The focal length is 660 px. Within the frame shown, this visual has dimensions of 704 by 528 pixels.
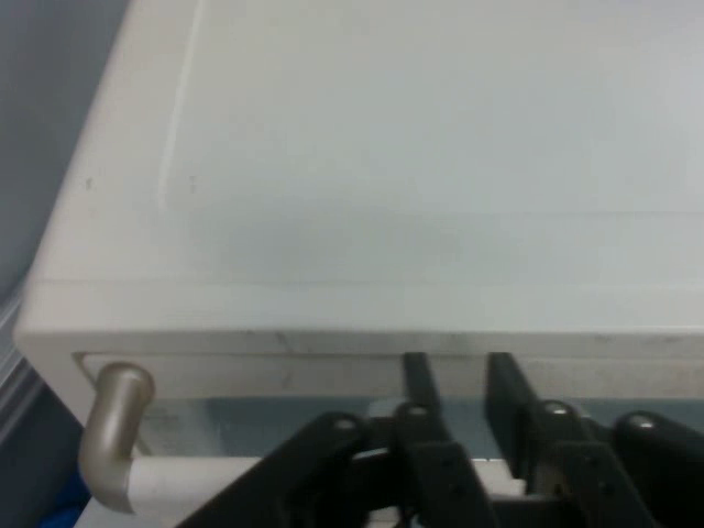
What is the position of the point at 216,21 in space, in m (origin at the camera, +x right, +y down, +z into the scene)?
(-0.072, -0.128, 0.353)

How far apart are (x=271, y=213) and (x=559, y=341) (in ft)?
0.41

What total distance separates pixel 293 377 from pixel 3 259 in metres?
0.50

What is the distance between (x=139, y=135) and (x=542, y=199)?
0.596ft

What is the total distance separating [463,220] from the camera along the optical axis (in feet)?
0.90

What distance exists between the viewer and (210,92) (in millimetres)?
322

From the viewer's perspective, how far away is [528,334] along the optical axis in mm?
245

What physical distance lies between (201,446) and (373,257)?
0.397 feet

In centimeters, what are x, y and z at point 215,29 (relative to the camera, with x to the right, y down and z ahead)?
(-7.2, -12.2, 34.9)

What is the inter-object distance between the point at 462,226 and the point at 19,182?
54.4 centimetres

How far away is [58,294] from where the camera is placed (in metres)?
0.26

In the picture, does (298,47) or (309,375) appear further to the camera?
(298,47)

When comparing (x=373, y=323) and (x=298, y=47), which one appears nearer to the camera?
(x=373, y=323)

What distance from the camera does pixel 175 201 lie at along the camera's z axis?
11.17 inches

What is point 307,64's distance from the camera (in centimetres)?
33.3

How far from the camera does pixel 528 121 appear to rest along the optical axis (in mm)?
306

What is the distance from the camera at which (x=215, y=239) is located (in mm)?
273

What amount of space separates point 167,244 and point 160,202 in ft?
0.07

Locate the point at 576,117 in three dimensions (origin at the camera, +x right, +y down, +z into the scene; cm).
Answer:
(10.2, -6.7, 30.6)

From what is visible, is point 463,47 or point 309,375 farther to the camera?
point 463,47

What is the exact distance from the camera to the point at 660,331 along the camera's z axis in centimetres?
24.5
